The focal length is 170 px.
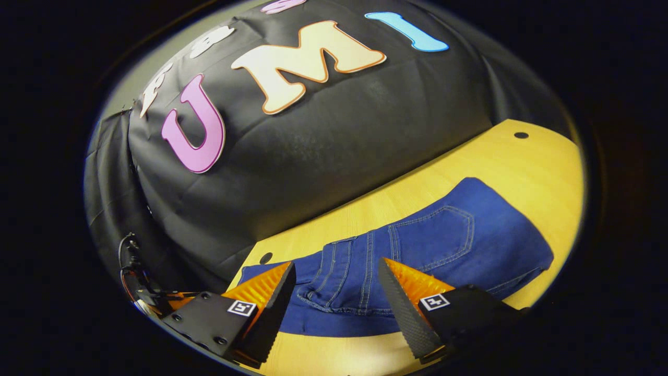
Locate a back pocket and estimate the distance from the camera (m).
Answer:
(443, 235), 0.191 m

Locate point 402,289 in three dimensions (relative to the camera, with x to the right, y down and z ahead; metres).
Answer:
(0.046, 0.074, 0.087)

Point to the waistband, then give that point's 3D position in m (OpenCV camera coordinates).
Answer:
[334, 284], at (-0.001, 0.161, 0.220)

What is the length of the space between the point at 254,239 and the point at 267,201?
0.718 feet

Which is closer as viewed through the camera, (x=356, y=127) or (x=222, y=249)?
(x=356, y=127)

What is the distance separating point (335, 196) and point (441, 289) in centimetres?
41.8

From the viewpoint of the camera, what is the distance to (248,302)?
0.219ft

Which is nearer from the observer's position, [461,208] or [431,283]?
[431,283]

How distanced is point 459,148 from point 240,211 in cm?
74.5

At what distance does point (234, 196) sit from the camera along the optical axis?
0.47 m

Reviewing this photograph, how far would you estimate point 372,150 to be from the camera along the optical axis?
407 mm

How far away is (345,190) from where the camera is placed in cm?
47.3

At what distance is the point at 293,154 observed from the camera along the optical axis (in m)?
0.41

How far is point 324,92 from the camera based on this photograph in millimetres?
334

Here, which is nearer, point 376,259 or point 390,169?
point 376,259

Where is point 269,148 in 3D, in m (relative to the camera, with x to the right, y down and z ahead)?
(-0.170, -0.130, 0.395)

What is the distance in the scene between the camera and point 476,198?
19.4 centimetres

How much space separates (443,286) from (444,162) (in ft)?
1.39

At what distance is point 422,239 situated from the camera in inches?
8.26
